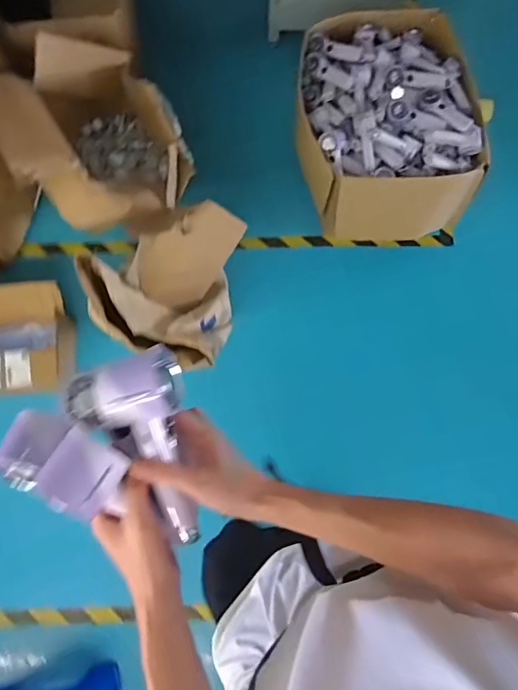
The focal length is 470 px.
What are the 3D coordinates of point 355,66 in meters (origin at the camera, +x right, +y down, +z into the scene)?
(0.307, -0.894, 1.491)

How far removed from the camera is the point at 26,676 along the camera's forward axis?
1.339m

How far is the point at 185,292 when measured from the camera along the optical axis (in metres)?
1.422

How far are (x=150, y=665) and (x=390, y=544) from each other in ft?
0.775

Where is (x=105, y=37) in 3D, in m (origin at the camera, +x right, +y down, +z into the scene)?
(-0.504, -1.010, 1.525)

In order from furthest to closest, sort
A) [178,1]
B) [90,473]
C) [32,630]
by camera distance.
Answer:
[178,1], [32,630], [90,473]

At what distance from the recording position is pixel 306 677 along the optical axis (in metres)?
0.335

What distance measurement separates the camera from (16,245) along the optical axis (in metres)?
1.636

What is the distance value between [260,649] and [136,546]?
0.650 ft

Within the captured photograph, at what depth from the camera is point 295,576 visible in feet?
1.774

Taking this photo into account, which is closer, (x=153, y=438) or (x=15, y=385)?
(x=153, y=438)

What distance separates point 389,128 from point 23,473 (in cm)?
145.7

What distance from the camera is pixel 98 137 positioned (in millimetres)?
1639

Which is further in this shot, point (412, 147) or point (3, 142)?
point (412, 147)

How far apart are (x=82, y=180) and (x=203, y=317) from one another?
503 millimetres

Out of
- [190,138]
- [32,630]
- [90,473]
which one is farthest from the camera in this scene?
[190,138]

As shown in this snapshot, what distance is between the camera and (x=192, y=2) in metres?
2.135

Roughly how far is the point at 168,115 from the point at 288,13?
856 mm

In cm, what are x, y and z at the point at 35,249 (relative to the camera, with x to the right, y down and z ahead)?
(-80.5, -34.2, 168.0)

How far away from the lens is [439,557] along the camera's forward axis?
1.339ft

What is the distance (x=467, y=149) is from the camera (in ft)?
4.779

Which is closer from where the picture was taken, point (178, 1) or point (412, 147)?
point (412, 147)

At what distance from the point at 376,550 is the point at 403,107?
4.609 ft
